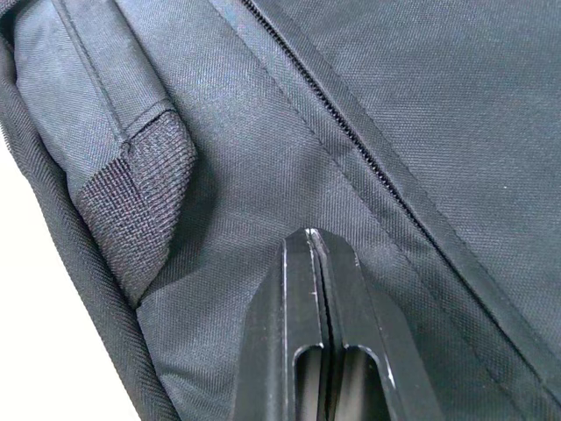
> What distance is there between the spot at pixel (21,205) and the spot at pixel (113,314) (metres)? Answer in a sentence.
The straight-line distance between the spot at pixel (21,205) and the spot at pixel (113,314) is 0.061 m.
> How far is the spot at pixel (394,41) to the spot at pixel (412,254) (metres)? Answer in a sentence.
The distance separating the spot at pixel (394,41) and the spot at pixel (412,254) is roughly 0.063 m.
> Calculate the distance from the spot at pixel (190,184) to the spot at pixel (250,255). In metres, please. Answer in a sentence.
distance from the spot at pixel (190,184) to the spot at pixel (250,255) is roughly 0.028 m
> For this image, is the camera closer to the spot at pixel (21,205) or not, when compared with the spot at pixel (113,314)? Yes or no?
No
